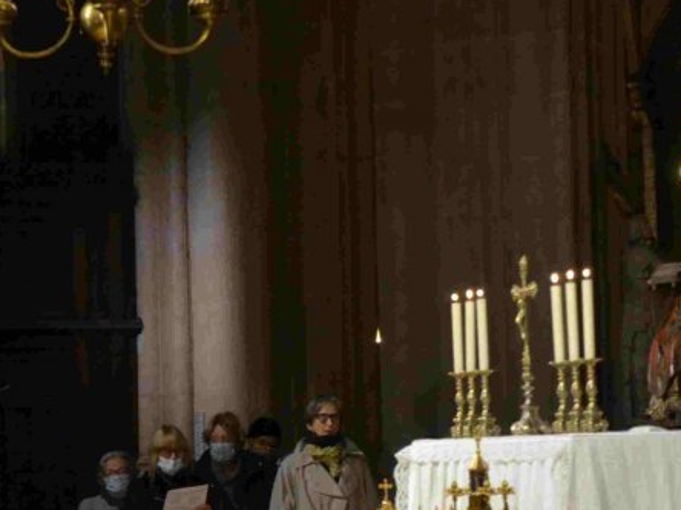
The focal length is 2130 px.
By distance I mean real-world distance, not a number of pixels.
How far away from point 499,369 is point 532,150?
134 centimetres

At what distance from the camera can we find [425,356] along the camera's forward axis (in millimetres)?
13606

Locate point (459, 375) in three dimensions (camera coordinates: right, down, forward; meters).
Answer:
(0.37, 0.38, 6.67)

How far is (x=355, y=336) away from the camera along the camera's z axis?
15352 millimetres

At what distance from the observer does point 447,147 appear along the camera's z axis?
43.8ft

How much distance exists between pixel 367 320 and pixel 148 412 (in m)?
1.77

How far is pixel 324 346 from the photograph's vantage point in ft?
49.7

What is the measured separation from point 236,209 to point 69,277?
157 centimetres

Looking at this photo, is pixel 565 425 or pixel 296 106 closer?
pixel 565 425

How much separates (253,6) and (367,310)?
2323mm

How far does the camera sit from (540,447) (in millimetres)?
6004

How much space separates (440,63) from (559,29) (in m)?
0.85

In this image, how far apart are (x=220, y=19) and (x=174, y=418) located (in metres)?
2.92

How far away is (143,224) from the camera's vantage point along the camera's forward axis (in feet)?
51.8

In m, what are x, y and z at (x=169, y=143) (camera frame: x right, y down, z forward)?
(-1.27, -0.83, 15.76)

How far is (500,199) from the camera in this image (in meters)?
13.1

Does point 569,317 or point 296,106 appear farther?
point 296,106

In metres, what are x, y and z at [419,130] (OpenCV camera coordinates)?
(0.52, -0.83, 14.31)

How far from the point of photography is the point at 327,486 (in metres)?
9.78

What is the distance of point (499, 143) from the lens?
13131mm
